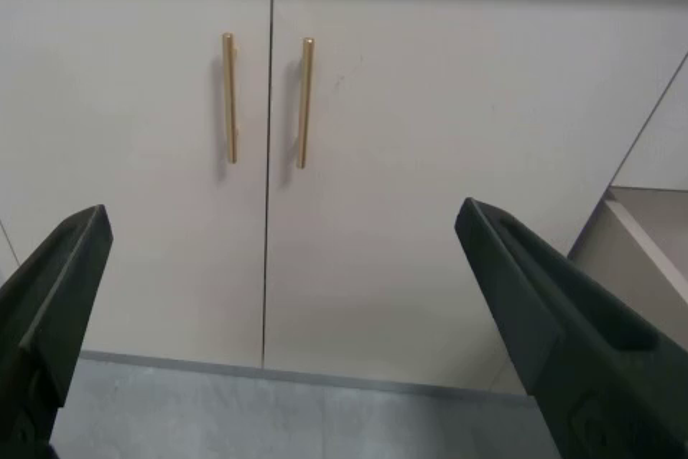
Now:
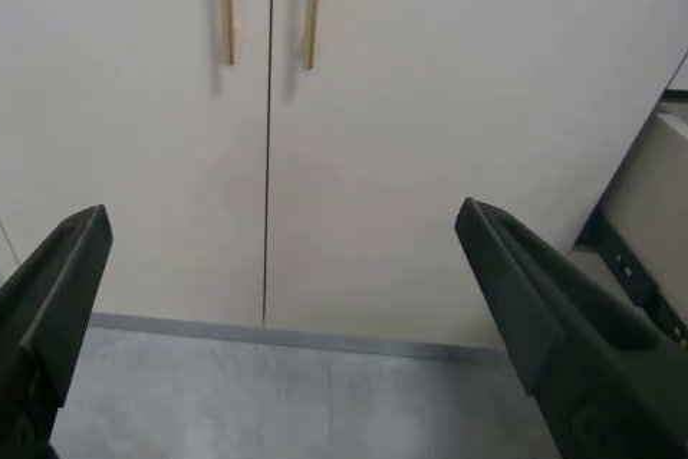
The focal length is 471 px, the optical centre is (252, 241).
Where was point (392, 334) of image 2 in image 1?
[380, 374]
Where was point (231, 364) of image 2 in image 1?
[233, 398]
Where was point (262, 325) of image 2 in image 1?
[261, 366]
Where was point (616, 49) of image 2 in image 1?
[568, 151]
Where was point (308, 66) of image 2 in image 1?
[301, 165]
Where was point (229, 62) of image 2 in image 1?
[232, 160]
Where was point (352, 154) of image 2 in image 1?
[341, 229]
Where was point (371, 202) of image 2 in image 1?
[358, 267]
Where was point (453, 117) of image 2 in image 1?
[429, 201]
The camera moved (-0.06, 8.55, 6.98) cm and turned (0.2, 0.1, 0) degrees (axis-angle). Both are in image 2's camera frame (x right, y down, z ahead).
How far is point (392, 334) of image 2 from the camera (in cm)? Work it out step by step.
Same point in image 1: (380, 374)
Lens distortion: small
Corrected for the turn = (380, 374) rotated by (-0.2, -0.1, 0) degrees = (379, 376)
Shift in y = 376 − 334 = 42 px
Pixels from centre = 376 − 241 = 135 px
Depth = (focal length × move down − pixels from centre × move ahead) / shift = (471 × 8.55 − 135 × 6.98) / 42 = (4027.05 − 942.3) / 42 = 3084.75 / 42 = 73.4 cm
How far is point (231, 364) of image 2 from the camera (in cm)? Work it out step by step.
Same point in image 1: (233, 398)
Lens distortion: small
Corrected for the turn = (233, 398) rotated by (-0.2, -0.1, 0) degrees = (232, 400)
Shift in y = 400 − 364 = 36 px
Pixels from centre = 400 − 241 = 159 px
Depth = (focal length × move down − pixels from centre × move ahead) / shift = (471 × 8.55 − 159 × 6.98) / 36 = (4027.05 − 1109.82) / 36 = 2917.23 / 36 = 81.0 cm
